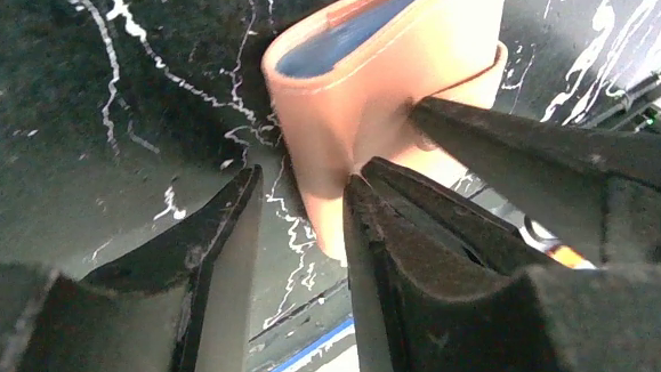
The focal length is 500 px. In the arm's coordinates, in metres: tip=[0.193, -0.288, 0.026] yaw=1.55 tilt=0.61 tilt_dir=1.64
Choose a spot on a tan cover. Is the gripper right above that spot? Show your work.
Tan cover: pixel (435, 55)
Spot straight below the gripper: (299, 176)
Error right in the image: about 0.038 m
Error up in the image: about 0.035 m
Image right, in the arm's axes = (cos(yaw), sin(yaw)) = (cos(1.55), sin(1.55)) = (0.021, 1.000)
Image up, in the arm's axes = (-sin(yaw), cos(yaw)) = (-1.000, 0.021)
Move = error right * image right + error up * image up = 0.038 * (0.021, 1.000) + 0.035 * (-1.000, 0.021) = (-0.034, 0.039) m
Target = tip + move = (0.193, -0.288) + (-0.034, 0.039) = (0.159, -0.249) m
Distance to move = sqrt((-0.034)^2 + 0.039^2) = 0.052 m
Lined up (within 0.02 m)? 0.052 >= 0.02, so no
